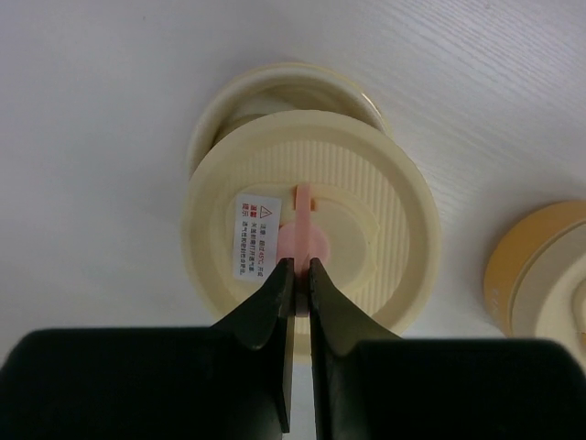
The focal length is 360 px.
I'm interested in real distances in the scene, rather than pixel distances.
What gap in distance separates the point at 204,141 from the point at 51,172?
124mm

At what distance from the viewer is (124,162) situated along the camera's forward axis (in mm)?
235

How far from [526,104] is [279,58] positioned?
0.513 ft

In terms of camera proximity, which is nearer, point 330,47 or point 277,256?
point 277,256

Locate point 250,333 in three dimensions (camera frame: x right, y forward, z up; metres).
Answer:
(-0.010, 0.075, -0.024)

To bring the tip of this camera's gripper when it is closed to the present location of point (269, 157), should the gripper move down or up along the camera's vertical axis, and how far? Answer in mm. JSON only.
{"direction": "up", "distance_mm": 47}

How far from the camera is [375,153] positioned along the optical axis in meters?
0.152

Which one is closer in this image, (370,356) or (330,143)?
(370,356)

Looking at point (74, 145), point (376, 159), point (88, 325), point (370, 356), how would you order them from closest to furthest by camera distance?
point (370, 356)
point (376, 159)
point (74, 145)
point (88, 325)

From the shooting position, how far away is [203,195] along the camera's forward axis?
162mm

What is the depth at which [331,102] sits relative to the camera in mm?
188

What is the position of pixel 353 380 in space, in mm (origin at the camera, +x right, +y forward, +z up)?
(5, 31, -14)

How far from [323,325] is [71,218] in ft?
0.771

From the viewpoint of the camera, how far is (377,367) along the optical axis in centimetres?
3.2

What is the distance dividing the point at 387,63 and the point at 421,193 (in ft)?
0.340

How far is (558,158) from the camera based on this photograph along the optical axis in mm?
231

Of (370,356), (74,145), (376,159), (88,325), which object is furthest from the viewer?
(88,325)

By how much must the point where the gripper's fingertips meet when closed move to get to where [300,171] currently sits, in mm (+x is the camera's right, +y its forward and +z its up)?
(0, 10, 41)

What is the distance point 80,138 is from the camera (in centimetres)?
23.1

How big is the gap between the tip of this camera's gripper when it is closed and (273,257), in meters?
0.020

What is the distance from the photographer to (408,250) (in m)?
0.165

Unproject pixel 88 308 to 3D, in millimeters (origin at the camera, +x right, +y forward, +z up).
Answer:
(-158, 267, -66)

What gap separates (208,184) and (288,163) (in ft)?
0.123

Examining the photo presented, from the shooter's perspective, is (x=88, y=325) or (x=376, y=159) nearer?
(x=376, y=159)

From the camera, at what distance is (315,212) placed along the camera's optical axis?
0.527 ft

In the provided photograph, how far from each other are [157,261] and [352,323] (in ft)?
0.678

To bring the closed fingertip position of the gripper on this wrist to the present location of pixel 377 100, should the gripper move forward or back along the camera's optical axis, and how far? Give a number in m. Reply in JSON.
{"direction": "forward", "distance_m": 0.073}
